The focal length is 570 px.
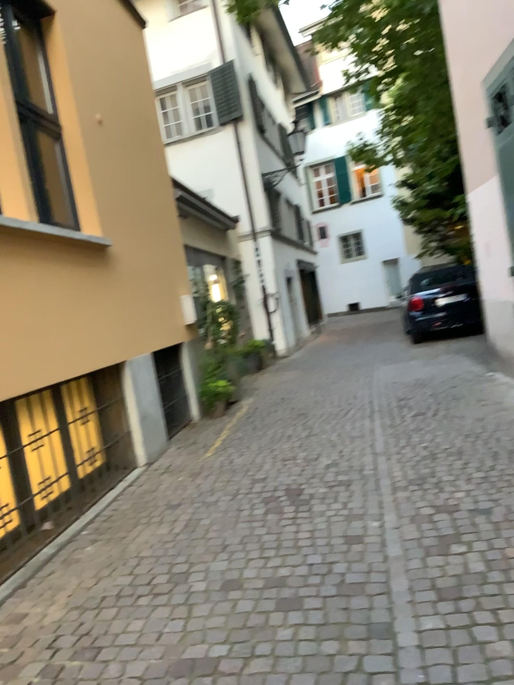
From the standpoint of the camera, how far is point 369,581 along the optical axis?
2.66m

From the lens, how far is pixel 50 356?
3.98 meters

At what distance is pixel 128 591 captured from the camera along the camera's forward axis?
9.52 ft

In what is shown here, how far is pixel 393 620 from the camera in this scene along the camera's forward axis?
2.33 m

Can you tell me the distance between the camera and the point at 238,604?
262 cm

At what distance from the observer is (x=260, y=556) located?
121 inches

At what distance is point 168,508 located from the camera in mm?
4035

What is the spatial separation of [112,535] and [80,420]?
103 centimetres

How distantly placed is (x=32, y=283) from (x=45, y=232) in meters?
0.46

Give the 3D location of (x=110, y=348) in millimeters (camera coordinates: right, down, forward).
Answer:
(-1264, 111, 4965)

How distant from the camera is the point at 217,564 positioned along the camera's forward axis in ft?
10.0

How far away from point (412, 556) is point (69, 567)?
75.3 inches

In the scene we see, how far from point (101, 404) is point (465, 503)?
2884 millimetres

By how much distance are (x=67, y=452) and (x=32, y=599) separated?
134 centimetres

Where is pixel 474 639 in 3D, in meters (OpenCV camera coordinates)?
(0.81, 1.13, 2.13)

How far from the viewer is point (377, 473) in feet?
13.6

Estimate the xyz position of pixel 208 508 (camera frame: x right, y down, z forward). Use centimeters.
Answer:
(-32, 119, 393)
